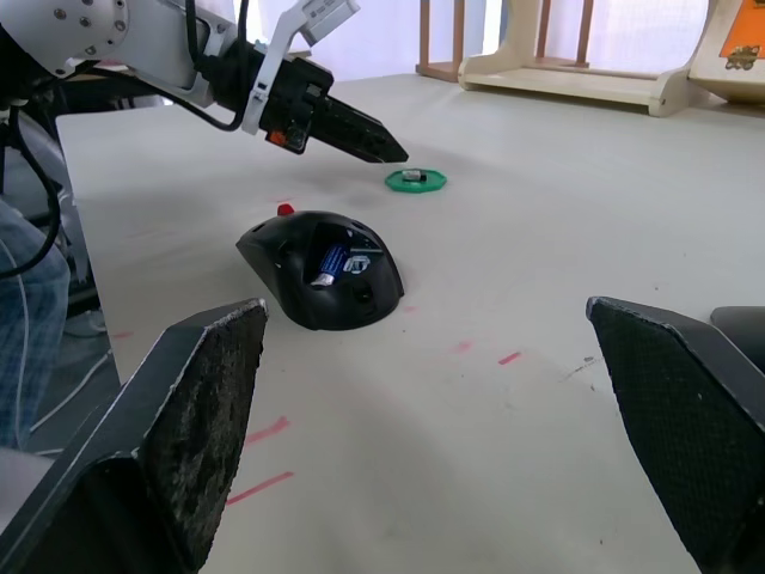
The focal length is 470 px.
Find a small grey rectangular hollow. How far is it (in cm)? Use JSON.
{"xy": [184, 419], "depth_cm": 6.3}
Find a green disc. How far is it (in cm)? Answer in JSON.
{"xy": [399, 182], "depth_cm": 36.8}
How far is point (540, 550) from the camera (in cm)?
12.0
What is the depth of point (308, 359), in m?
0.195
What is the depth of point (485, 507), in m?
0.132
